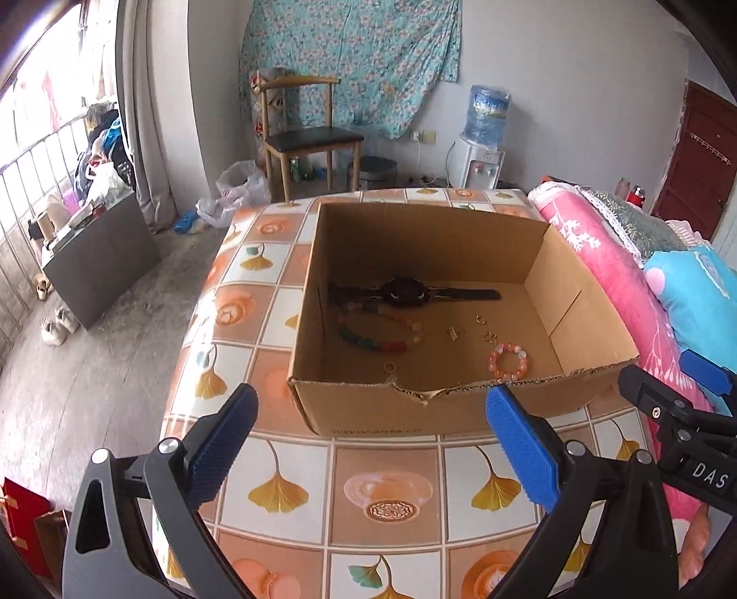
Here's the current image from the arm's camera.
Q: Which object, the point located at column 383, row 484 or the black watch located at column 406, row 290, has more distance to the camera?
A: The black watch.
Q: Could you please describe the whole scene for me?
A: A cardboard box holding a black watch, beaded bracelets and a few tiny pieces of jewellery sits on a surface covered with a tile-patterned cloth decorated with yellow leaves. Behind it are a wooden chair, a water dispenser and a blue floral cloth hanging on the wall, with pink bedding to the right and a bright railed window area to the left. Black gripper fingers with blue pads reach in from the bottom and right of the view.
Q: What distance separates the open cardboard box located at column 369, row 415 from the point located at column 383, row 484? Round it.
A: 8cm.
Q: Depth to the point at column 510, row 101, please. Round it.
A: 120cm.
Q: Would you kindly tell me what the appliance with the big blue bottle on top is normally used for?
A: It is normally used for dispensing drinking water.
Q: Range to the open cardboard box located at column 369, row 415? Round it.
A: 19cm.
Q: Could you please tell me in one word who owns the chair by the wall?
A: Unknown
